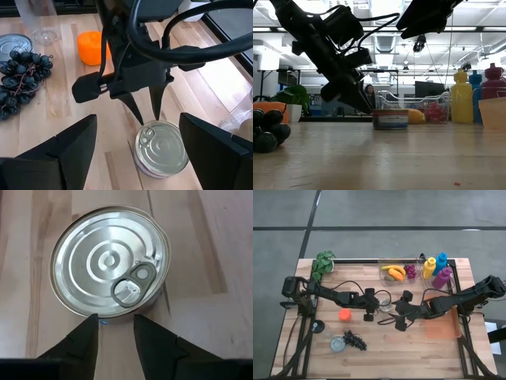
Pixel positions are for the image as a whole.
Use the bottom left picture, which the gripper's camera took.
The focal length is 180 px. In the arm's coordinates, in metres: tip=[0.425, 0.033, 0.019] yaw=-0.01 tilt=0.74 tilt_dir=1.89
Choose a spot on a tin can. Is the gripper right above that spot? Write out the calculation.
Tin can: at (109, 266)
Going straight down, the gripper lands at: (124, 326)
Gap right in the image ≈ -0.004 m
Gap up in the image ≈ 0.037 m
Image right, in the arm's axes = (cos(yaw), sin(yaw)) = (cos(-0.01), sin(-0.01)) = (1.000, -0.010)
Image up, in the arm's axes = (-sin(yaw), cos(yaw)) = (0.010, 1.000)
Move = gap right × image right + gap up × image up = -0.004 × (1.000, -0.010) + 0.037 × (0.010, 1.000) = (-0.004, 0.037) m
New position = tip + move = (0.425, 0.033) + (-0.004, 0.037) = (0.421, 0.070) m
Length of the move = √((-0.004)² + 0.037²) = 0.037 m
Lined up (within 0.02 m)? 0.037 ≥ 0.02, so no
